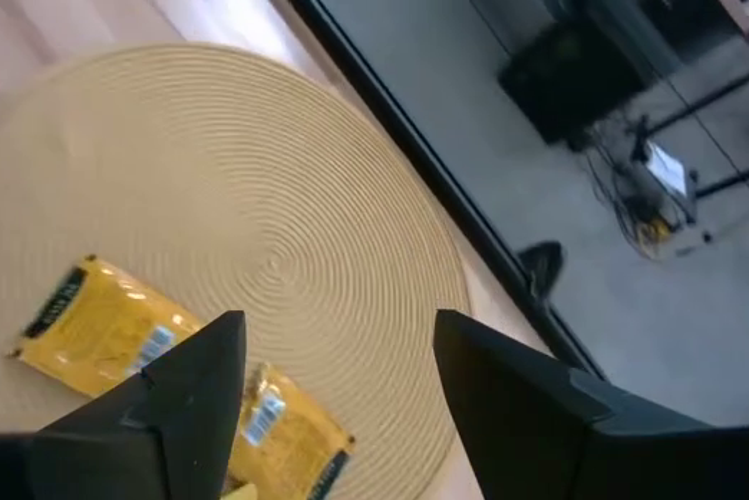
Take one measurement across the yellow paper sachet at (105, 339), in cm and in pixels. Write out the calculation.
Actual size ≈ 6.3 cm
Endpoints: (76, 389), (140, 283)
Apparent size = √((140 − 76)² + (389 − 283)²) = 124 px
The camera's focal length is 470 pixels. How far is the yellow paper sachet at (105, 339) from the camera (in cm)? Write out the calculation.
Depth = focal length × actual size ÷ apparent size = 470 × 6.3 ÷ 124 = 23.9 cm
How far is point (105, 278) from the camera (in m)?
0.25
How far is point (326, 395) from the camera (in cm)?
29.5
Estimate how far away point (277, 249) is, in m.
0.32
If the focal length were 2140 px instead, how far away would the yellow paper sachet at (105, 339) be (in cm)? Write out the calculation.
Depth = focal length × actual size ÷ apparent size = 2140 × 6.3 ÷ 124 = 108.7 cm
